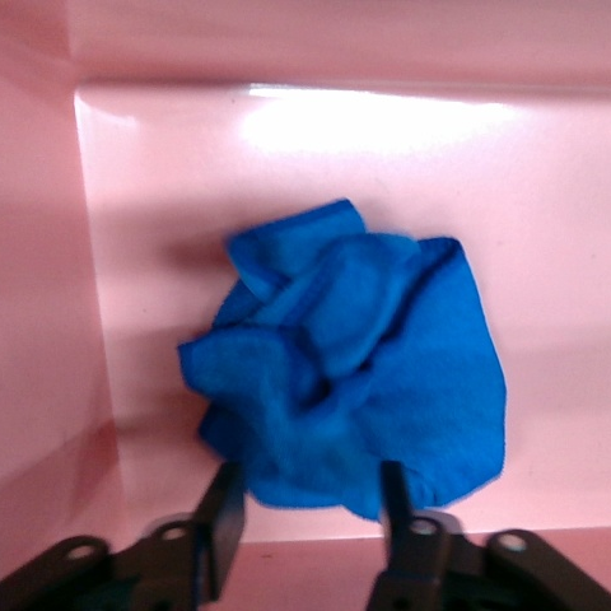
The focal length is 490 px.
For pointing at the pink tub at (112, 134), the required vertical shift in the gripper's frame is up.
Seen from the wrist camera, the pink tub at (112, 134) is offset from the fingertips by 0.078 metres left.
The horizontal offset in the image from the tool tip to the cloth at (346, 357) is 0.013 metres right.
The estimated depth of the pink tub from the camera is 0.190 metres.
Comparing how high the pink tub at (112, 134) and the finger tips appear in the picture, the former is higher.
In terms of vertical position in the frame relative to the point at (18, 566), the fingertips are further up.
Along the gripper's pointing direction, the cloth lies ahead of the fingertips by 0.041 metres.
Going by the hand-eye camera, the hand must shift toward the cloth up.
